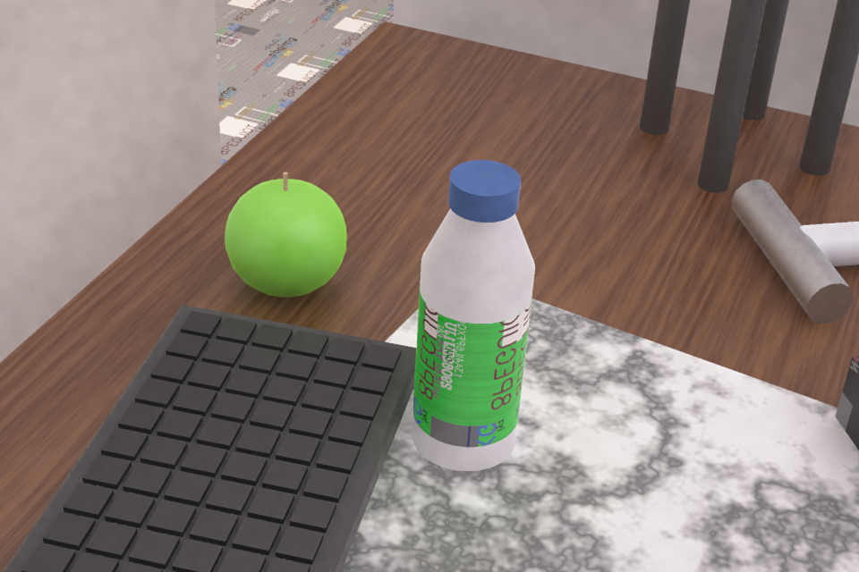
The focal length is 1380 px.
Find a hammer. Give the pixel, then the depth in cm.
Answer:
(801, 250), 77.0 cm

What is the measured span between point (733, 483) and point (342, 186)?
322mm

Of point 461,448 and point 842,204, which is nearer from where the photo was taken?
point 461,448

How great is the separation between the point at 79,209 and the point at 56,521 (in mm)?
470

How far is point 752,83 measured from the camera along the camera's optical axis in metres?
0.937

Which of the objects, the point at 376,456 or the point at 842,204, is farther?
the point at 842,204

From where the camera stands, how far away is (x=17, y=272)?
96.3 centimetres

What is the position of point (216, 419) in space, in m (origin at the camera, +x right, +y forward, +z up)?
(-0.099, 0.642, -0.062)

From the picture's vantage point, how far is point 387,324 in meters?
0.738

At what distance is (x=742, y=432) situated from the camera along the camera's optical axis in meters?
0.679

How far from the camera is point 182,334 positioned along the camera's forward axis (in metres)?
0.693

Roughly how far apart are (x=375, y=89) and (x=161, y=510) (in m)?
0.443

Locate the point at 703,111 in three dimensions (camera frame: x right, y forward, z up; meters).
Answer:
(0.190, 0.959, 0.121)

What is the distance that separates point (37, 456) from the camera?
0.641 m

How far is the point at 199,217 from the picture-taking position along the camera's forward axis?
815 millimetres

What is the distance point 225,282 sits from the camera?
2.500 ft

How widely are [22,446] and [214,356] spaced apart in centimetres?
9.9

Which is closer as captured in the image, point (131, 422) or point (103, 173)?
point (131, 422)
